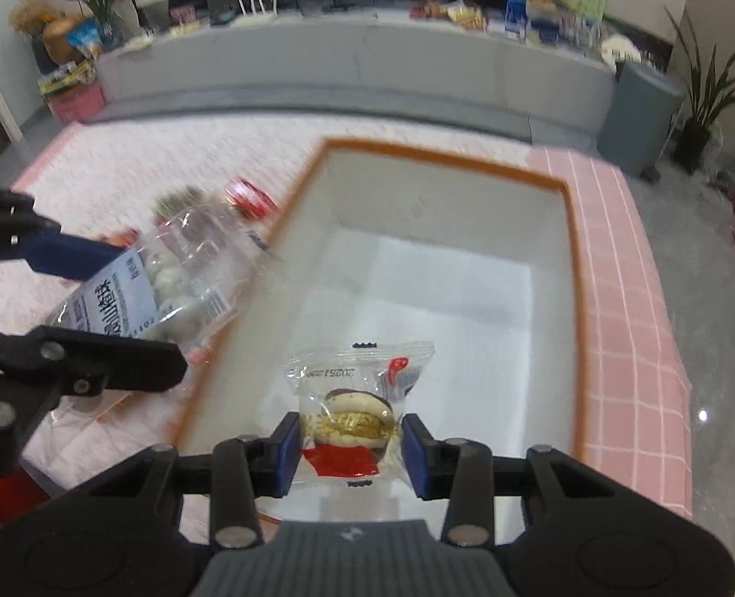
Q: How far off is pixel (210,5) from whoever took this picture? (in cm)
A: The camera is 143.4 cm from pixel (210,5).
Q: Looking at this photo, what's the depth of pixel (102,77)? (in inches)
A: Close to 61.5 in.
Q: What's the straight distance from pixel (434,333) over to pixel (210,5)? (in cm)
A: That's roughly 201.9 cm.
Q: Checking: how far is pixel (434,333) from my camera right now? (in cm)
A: 34.3 cm.
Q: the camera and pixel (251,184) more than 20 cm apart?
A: Yep
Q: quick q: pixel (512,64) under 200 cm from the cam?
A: Yep
